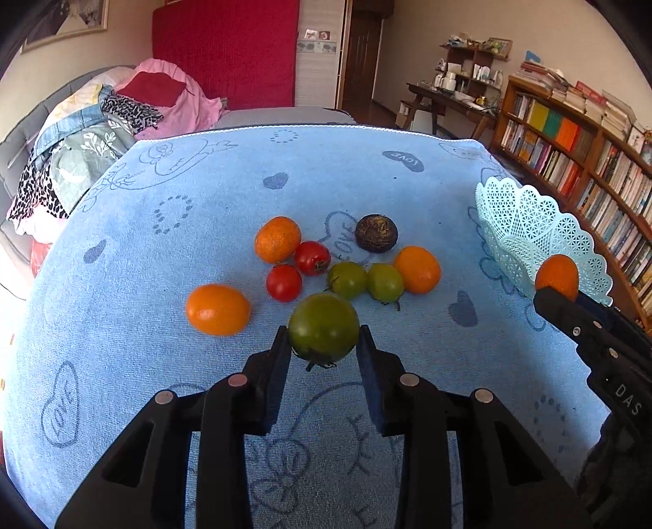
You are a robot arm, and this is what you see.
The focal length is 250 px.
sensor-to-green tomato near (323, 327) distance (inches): 4.1
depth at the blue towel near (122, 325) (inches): 5.9
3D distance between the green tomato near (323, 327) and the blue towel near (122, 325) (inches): 6.7
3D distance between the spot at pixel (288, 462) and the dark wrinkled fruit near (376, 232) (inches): 7.5
